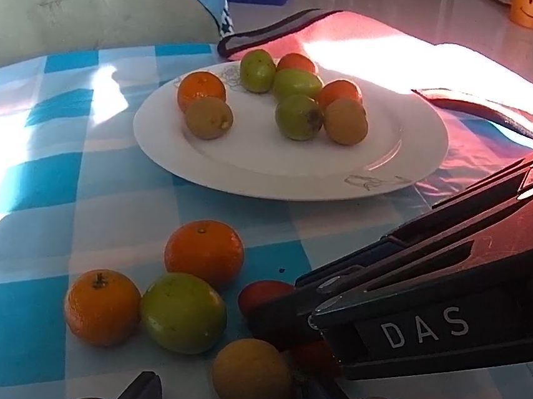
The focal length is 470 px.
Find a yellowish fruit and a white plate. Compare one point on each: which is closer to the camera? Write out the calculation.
Yellowish fruit: pixel (251, 377), depth ≈ 14.9 cm
White plate: pixel (254, 160), depth ≈ 26.4 cm
Comparison: 14.9 < 26.4
Answer: yellowish fruit
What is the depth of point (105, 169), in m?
0.27
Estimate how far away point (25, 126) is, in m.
0.32
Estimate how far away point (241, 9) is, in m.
1.58
